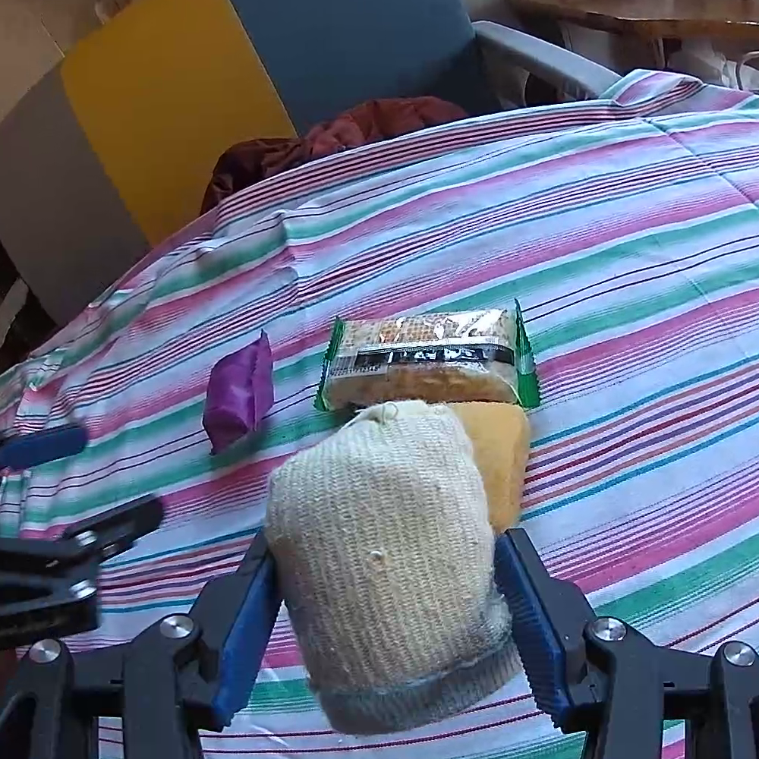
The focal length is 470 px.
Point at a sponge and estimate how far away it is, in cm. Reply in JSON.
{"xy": [500, 460], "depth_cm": 16.4}
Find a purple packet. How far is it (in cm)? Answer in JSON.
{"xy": [240, 399], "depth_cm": 23.3}
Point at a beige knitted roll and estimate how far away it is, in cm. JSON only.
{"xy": [386, 559], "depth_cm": 9.3}
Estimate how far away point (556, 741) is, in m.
0.130
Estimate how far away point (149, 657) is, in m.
0.064
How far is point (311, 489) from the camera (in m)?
0.100
